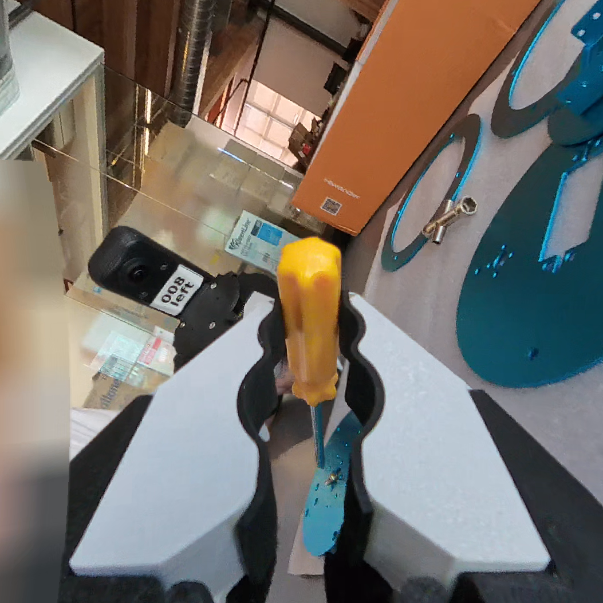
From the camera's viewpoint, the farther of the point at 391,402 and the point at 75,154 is the point at 75,154.
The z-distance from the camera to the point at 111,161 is 3943 mm.
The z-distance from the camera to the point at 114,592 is 58 mm.
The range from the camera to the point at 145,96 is 3596 mm.
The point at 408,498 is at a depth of 70 mm.
